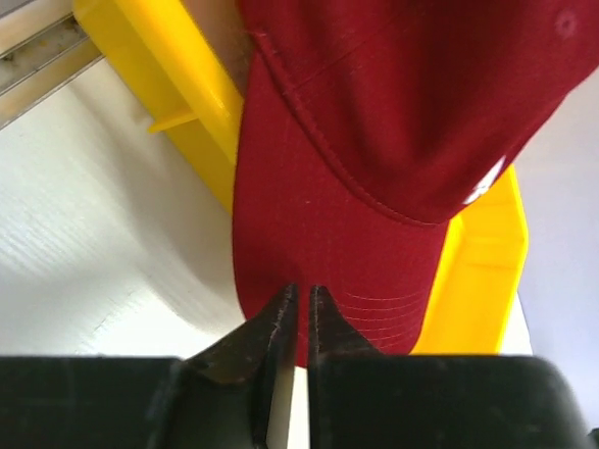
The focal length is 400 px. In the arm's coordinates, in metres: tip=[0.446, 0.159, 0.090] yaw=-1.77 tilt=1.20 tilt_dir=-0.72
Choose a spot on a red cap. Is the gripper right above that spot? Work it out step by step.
Red cap: pixel (391, 107)
Where the gripper would land: (195, 288)
Offset right in the picture ≈ 0.018 m
Offset up in the picture ≈ 0.070 m
Picture right, in the arm's axes = (cos(yaw), sin(yaw)) = (cos(-1.77), sin(-1.77)) = (-0.198, -0.980)
Picture up, in the arm's axes = (-sin(yaw), cos(yaw)) = (0.980, -0.198)
Move = offset right · picture right + offset up · picture up = 0.018 · (-0.198, -0.980) + 0.070 · (0.980, -0.198) = (0.065, -0.032) m
Goal = tip + move = (0.446, 0.159) + (0.065, -0.032) = (0.511, 0.127) m
Length of the move = √(0.065² + (-0.032)²) = 0.072 m
Lined up (within 0.02 m)? 0.072 ≥ 0.02, so no
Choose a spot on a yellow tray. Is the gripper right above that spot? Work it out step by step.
Yellow tray: pixel (153, 43)
Where the gripper would land: (195, 288)
Offset right in the picture ≈ -0.057 m
Offset up in the picture ≈ 0.074 m
Picture right, in the arm's axes = (cos(yaw), sin(yaw)) = (cos(-1.77), sin(-1.77)) = (-0.198, -0.980)
Picture up, in the arm's axes = (-sin(yaw), cos(yaw)) = (0.980, -0.198)
Move = offset right · picture right + offset up · picture up = -0.057 · (-0.198, -0.980) + 0.074 · (0.980, -0.198) = (0.084, 0.041) m
Goal = tip + move = (0.446, 0.159) + (0.084, 0.041) = (0.530, 0.200) m
Length of the move = √(0.084² + 0.041²) = 0.093 m
Lined up (within 0.02 m)? 0.093 ≥ 0.02, so no
